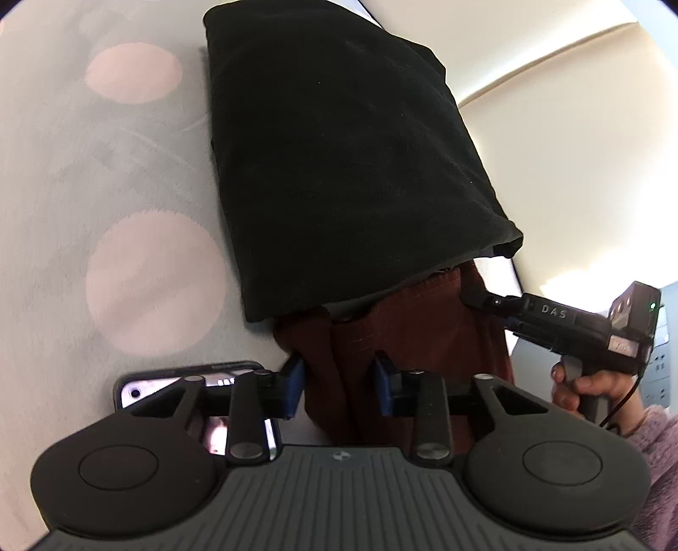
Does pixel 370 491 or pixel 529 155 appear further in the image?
pixel 529 155

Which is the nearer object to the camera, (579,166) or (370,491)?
(370,491)

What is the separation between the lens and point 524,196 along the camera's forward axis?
0.620 meters

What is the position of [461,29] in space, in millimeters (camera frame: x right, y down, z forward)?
(284, -594, 523)

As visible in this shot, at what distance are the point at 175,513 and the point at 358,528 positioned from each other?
31mm

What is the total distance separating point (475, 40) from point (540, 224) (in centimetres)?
46.2

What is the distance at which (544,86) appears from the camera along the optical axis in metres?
0.483

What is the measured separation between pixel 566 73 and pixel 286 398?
0.785 meters

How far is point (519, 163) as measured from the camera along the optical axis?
23.56 inches

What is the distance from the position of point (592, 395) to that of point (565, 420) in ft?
0.817

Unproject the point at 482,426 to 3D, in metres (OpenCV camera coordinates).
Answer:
(0.038, 0.039, 0.073)

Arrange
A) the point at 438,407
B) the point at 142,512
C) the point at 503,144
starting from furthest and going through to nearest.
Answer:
1. the point at 503,144
2. the point at 438,407
3. the point at 142,512

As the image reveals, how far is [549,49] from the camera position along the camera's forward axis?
0.426m

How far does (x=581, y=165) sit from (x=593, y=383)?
0.542 metres

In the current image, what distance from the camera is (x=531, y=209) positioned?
24.42 inches

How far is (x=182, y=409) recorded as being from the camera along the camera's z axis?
2.79 inches

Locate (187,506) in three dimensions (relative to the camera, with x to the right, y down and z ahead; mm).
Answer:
(-26, 39, 39)

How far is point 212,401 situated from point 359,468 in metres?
0.058

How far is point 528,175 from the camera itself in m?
0.595

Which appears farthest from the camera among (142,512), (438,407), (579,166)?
(579,166)

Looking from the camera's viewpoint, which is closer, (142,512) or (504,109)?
(142,512)

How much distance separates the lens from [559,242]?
59.8cm

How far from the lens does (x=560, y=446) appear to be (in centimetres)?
5.0
